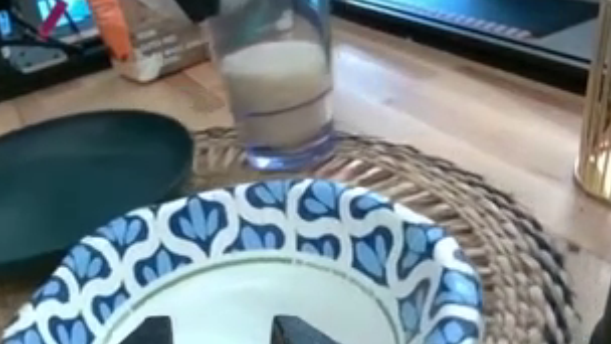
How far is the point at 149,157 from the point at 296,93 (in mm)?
114

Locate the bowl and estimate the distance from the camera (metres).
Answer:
(236, 316), 0.294 metres

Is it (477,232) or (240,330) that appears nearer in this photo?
(240,330)

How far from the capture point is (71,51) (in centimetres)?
68.6

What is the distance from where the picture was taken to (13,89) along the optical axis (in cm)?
64.5

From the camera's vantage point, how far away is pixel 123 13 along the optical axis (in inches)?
23.55

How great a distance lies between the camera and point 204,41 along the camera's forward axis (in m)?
0.647

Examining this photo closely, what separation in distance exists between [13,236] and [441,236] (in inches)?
10.14

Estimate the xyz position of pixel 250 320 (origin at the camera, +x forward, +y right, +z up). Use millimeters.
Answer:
(291, -25, -67)

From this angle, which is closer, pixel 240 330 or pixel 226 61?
pixel 240 330

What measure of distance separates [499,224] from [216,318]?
0.157m

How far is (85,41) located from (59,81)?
0.209ft

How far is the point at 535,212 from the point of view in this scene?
1.205 ft

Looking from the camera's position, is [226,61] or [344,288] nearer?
[344,288]

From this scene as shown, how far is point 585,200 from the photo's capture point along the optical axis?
0.372 metres

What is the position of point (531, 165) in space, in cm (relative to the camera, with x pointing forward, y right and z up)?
(40.7, 12.6, 0.2)

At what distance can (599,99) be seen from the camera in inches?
14.67

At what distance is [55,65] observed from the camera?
2.185 ft
